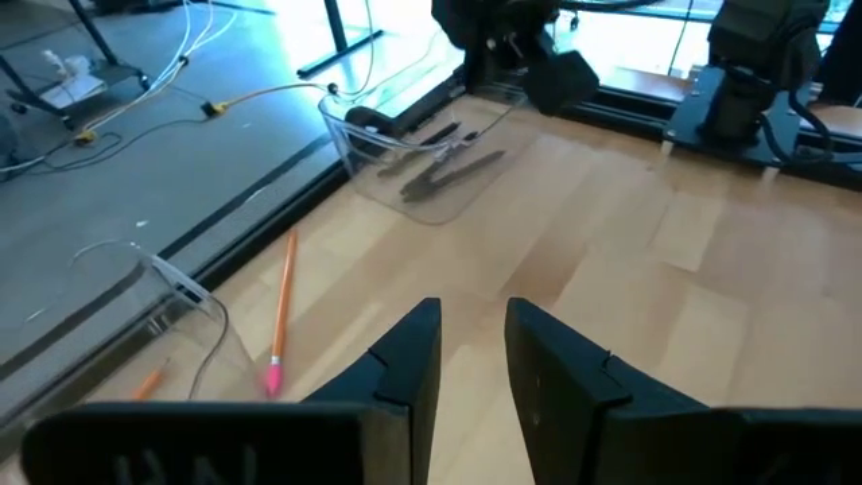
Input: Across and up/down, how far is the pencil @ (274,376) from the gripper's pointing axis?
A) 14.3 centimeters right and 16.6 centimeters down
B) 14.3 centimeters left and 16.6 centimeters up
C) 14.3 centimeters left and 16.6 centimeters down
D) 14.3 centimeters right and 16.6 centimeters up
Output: C
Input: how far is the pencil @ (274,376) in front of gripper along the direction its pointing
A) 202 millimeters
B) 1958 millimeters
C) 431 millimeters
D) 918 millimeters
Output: A
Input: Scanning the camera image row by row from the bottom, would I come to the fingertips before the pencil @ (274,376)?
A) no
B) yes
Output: A
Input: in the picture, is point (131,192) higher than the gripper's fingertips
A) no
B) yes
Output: B
